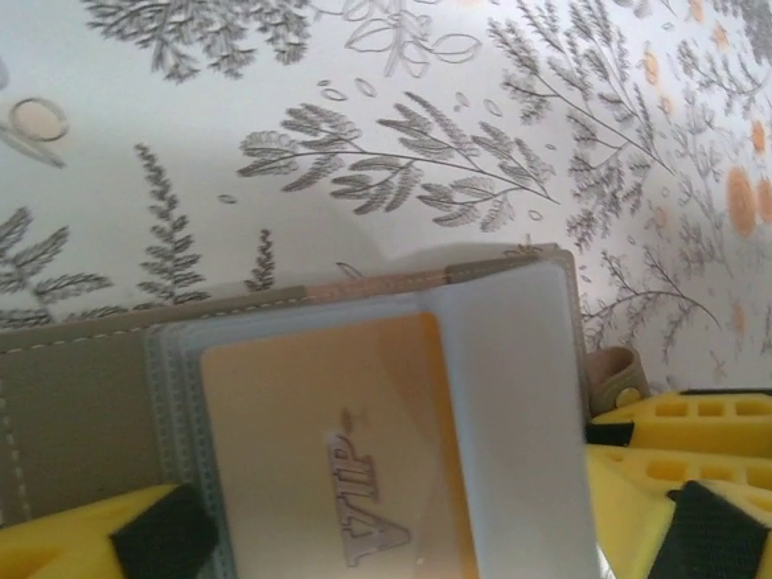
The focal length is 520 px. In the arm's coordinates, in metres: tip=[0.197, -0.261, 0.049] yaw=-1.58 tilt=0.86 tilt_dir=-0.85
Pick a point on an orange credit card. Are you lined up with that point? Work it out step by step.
Orange credit card: at (337, 489)
Spot straight below the gripper: (368, 484)
Offset right in the picture: about -0.008 m
Offset up in the picture: about 0.000 m
Picture right, in the arm's axes = (cos(yaw), sin(yaw)) = (cos(-1.58), sin(-1.58)) = (-0.009, -1.000)
Picture up, in the arm's axes = (-sin(yaw), cos(yaw)) = (1.000, -0.009)
Move = offset right * picture right + offset up * picture up = -0.008 * (-0.009, -1.000) + 0.000 * (1.000, -0.009) = (0.000, 0.008) m
Target = tip + move = (0.197, -0.261) + (0.000, 0.008) = (0.197, -0.253) m
Length of the move = sqrt(0.000^2 + 0.008^2) = 0.008 m
Lined up (within 0.02 m)? 0.008 < 0.02, so yes
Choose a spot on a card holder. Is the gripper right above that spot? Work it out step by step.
Card holder: at (79, 410)
Spot straight below the gripper: (368, 484)
Offset right in the picture: about -0.052 m
Offset up in the picture: about 0.019 m
Picture right, in the arm's axes = (cos(yaw), sin(yaw)) = (cos(-1.58), sin(-1.58)) = (-0.009, -1.000)
Picture up, in the arm's axes = (-sin(yaw), cos(yaw)) = (1.000, -0.009)
Move = offset right * picture right + offset up * picture up = -0.052 * (-0.009, -1.000) + 0.019 * (1.000, -0.009) = (0.019, 0.052) m
Target = tip + move = (0.197, -0.261) + (0.019, 0.052) = (0.216, -0.209) m
Length of the move = sqrt(0.019^2 + 0.052^2) = 0.055 m
Lined up (within 0.02 m)? 0.055 >= 0.02, so no
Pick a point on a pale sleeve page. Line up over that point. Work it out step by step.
Pale sleeve page: at (522, 436)
Spot straight below the gripper: (368, 484)
Offset right in the picture: about 0.050 m
Offset up in the picture: about 0.005 m
Picture right, in the arm's axes = (cos(yaw), sin(yaw)) = (cos(-1.58), sin(-1.58)) = (-0.009, -1.000)
Picture up, in the arm's axes = (-sin(yaw), cos(yaw)) = (1.000, -0.009)
Move = offset right * picture right + offset up * picture up = 0.050 * (-0.009, -1.000) + 0.005 * (1.000, -0.009) = (0.005, -0.050) m
Target = tip + move = (0.197, -0.261) + (0.005, -0.050) = (0.202, -0.311) m
Length of the move = sqrt(0.005^2 + (-0.050)^2) = 0.050 m
Lined up already (within 0.02 m)? 0.050 >= 0.02, so no
